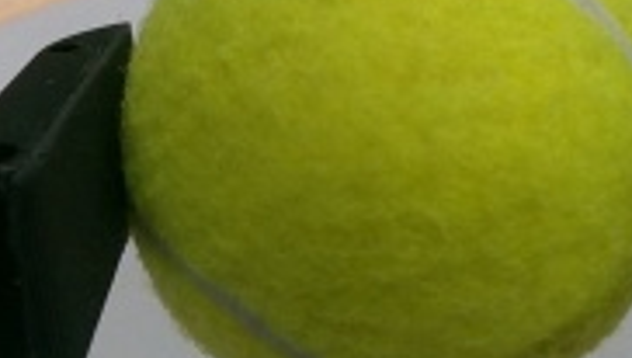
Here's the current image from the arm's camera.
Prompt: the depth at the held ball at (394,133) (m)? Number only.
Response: 0.075

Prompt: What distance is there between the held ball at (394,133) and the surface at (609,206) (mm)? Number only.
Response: 25

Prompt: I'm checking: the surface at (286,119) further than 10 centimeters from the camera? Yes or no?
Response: No.

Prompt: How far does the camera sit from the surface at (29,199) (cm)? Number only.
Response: 7.6

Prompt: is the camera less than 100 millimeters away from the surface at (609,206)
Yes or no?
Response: Yes.

